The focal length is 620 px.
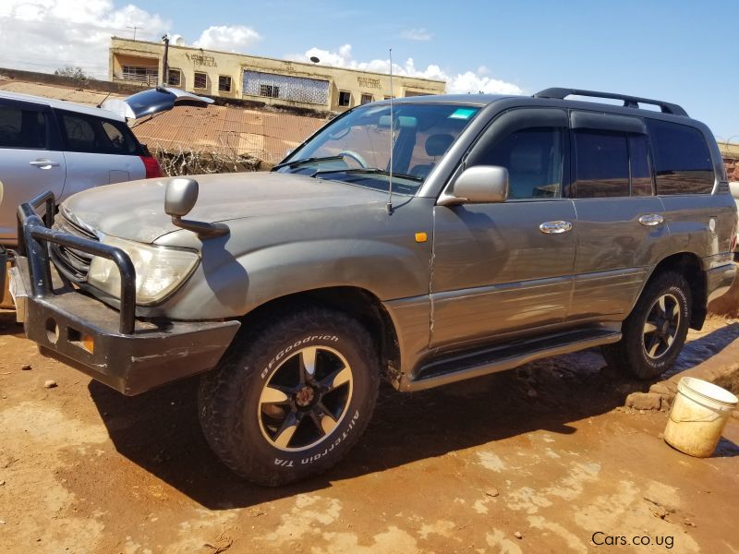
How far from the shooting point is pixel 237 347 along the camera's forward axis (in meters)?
2.65

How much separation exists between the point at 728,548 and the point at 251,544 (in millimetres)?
2229

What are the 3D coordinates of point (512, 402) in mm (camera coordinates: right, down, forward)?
(1016, 891, 4391)

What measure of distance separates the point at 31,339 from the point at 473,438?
8.01ft

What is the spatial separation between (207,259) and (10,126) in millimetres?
4183

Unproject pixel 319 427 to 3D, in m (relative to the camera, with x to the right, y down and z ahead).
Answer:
(-0.24, 0.72, 2.95)

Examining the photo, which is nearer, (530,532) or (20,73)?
(530,532)

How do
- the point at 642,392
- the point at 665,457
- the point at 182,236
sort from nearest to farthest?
the point at 182,236 < the point at 665,457 < the point at 642,392

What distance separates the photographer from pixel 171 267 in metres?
2.47

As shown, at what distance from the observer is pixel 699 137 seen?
16.2 ft

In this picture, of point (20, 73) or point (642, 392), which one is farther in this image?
point (20, 73)

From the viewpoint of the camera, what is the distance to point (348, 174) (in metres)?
3.56

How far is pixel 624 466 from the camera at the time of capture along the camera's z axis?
3629 millimetres

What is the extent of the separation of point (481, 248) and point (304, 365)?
1.15 metres

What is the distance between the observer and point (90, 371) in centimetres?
250

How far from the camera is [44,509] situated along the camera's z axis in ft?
8.49

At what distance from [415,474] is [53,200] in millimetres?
2639

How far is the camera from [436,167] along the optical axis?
3.27 metres

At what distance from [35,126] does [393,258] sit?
4353 millimetres

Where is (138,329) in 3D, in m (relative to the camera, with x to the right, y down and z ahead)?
(-0.90, 0.20, 2.41)

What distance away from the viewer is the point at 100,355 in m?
2.37

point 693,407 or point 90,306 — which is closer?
point 90,306

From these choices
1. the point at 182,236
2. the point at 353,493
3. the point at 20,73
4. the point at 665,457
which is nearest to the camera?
the point at 182,236
